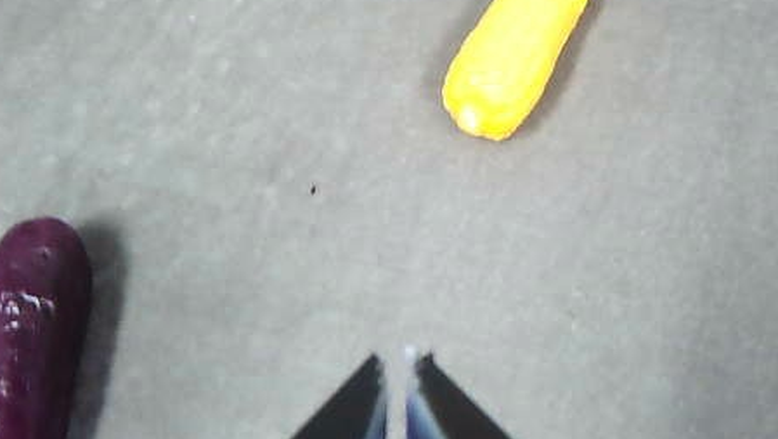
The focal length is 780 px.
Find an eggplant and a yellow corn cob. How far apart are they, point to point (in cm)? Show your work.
Eggplant: pixel (38, 268), depth ≈ 34.6 cm
Yellow corn cob: pixel (501, 68), depth ≈ 35.6 cm
Difference across the image ≈ 22.4 cm
Depth difference = 35.6 - 34.6 = 1.0 cm
Straight-line distance = sqrt(difference across the image^2 + depth difference^2) = sqrt(22.4^2 + 1.0^2) = 22.4 cm
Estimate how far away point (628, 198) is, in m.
0.359
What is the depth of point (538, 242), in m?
0.357
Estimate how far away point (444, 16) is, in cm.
42.8
